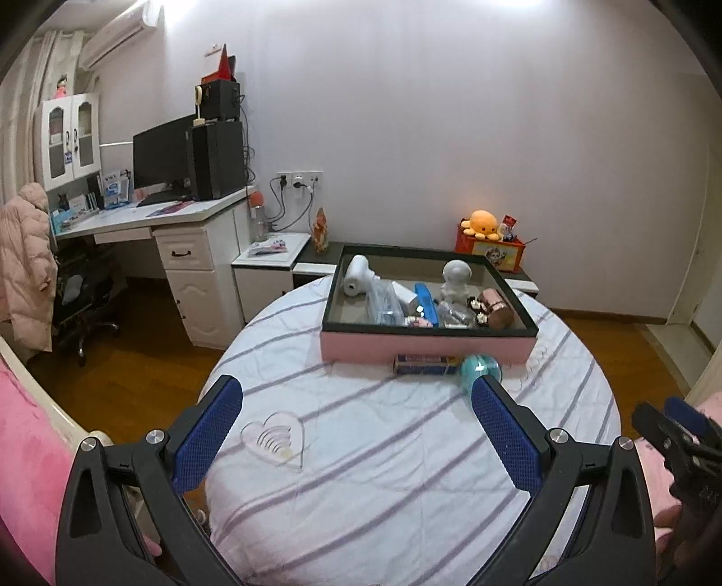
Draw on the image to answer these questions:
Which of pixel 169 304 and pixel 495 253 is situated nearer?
pixel 495 253

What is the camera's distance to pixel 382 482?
0.677 ft

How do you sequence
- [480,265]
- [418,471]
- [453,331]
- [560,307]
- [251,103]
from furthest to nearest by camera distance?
[560,307]
[251,103]
[480,265]
[453,331]
[418,471]

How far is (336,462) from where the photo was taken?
223 mm

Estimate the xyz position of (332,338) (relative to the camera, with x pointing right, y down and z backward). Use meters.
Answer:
(-0.025, 0.049, -0.323)

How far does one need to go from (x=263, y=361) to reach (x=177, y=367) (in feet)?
3.95

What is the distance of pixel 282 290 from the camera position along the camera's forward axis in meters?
1.26

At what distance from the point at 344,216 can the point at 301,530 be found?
55.88 inches

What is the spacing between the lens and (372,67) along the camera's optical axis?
1010mm

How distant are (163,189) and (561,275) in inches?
103.55

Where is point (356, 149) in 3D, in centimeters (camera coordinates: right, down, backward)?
(1.2, -73.3, -125.3)

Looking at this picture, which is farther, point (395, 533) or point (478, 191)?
point (478, 191)

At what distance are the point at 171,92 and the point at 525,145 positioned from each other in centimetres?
207.5

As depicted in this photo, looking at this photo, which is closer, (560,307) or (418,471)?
(418,471)

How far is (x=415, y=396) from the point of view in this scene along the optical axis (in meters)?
0.30

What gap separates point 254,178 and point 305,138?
0.36 m

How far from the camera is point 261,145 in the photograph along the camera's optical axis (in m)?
1.26

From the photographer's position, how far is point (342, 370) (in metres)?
0.33

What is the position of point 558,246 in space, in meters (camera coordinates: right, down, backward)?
(1.274, -0.312, -1.372)

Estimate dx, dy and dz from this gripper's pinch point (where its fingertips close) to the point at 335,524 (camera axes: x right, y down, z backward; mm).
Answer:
(-14, 153, -40)

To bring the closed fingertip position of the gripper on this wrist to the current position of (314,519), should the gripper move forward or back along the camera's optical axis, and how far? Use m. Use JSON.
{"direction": "forward", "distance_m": 0.044}

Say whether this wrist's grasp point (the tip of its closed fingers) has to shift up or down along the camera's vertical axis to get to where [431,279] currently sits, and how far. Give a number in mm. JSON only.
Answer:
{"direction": "up", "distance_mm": 67}

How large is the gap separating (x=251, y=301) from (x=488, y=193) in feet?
4.44

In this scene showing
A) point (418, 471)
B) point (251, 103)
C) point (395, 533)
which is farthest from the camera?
point (251, 103)

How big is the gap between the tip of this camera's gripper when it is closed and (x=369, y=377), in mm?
199

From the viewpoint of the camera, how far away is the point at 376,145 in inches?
48.65

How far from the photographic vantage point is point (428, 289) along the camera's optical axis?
0.45 m
